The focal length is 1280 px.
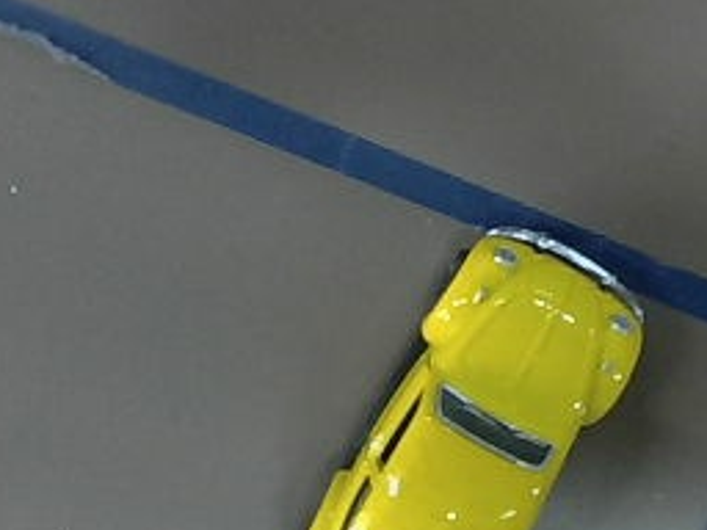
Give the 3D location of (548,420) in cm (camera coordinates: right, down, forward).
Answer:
(4.0, 3.2, 26.2)

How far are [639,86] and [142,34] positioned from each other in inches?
4.20

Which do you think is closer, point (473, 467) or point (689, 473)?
point (473, 467)

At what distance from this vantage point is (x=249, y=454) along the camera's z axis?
0.29 metres

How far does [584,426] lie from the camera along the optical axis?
10.58 inches

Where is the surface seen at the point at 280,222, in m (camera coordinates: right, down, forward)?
(-0.016, -0.009, 0.285)

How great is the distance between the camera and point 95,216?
0.29 m

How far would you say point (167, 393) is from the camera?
294mm

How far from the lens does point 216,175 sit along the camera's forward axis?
28.4 centimetres

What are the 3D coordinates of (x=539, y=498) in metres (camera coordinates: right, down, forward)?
(0.039, 0.050, 0.269)

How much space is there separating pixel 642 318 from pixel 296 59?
0.09 metres

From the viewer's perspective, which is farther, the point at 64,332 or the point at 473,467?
the point at 64,332

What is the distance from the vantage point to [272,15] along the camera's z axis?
27.7 cm

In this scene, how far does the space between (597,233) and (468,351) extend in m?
0.04

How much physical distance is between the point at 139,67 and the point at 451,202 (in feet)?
0.24

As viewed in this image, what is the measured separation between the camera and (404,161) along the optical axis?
0.917 feet

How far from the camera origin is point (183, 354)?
11.49 inches

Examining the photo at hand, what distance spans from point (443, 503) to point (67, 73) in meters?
0.12

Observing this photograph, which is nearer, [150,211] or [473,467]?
[473,467]

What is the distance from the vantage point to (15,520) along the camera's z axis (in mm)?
302

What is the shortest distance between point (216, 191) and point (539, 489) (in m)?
0.10
